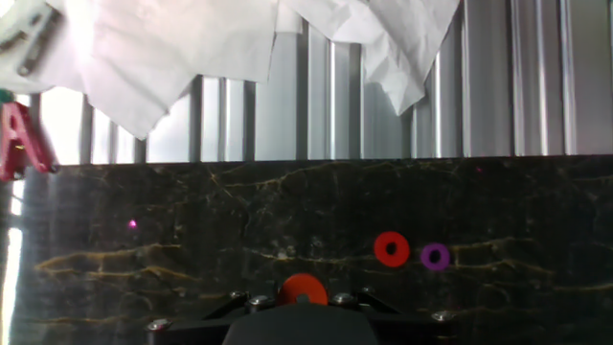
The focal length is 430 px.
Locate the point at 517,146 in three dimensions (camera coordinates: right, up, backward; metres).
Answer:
(0.155, 0.017, -0.323)

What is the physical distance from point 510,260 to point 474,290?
0.034 metres

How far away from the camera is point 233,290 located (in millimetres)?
310

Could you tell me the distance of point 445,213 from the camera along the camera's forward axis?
0.317 m

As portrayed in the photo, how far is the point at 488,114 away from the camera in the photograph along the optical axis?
1.066 ft

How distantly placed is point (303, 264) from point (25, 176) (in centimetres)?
21.1

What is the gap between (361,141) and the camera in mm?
322

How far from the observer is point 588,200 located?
319mm

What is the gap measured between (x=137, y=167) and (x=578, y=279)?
0.331m

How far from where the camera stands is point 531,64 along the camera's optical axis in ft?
1.080

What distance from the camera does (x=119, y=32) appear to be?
32.2cm

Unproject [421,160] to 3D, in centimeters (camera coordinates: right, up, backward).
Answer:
(8.3, 0.6, -32.1)

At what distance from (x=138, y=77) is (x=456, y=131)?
9.42 inches

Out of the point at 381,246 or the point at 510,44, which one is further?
the point at 510,44

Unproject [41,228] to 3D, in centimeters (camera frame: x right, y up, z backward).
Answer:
(-19.2, -4.3, -31.2)

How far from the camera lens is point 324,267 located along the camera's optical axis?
1.025ft

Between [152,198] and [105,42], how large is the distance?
0.121 m

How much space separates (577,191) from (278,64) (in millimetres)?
240

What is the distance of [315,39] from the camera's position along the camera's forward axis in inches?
12.92
